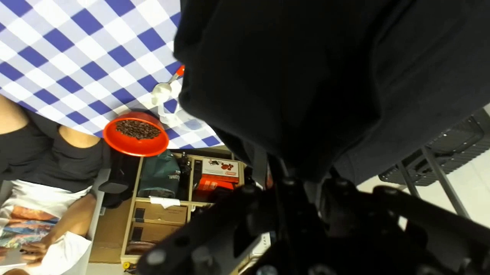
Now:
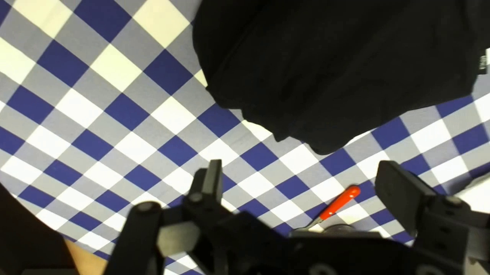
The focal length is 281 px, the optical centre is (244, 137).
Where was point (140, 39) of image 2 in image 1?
out of view
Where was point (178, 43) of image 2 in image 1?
out of view
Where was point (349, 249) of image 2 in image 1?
on the gripper
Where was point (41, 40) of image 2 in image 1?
out of view
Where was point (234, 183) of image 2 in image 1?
[103, 27]
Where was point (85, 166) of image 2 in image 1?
out of view
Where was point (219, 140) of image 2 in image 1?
out of view
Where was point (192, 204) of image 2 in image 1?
on the gripper
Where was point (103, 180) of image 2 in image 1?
out of view
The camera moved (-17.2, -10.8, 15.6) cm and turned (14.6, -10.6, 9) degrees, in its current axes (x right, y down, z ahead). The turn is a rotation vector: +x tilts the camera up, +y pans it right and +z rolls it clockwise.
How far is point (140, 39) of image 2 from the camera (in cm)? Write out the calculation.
Same point in image 1: out of view, so can't triangulate
Depth by eye ≈ 32.1 cm
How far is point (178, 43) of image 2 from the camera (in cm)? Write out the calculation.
Same point in image 1: out of view, so can't triangulate
Depth by eye ≈ 32.6 cm
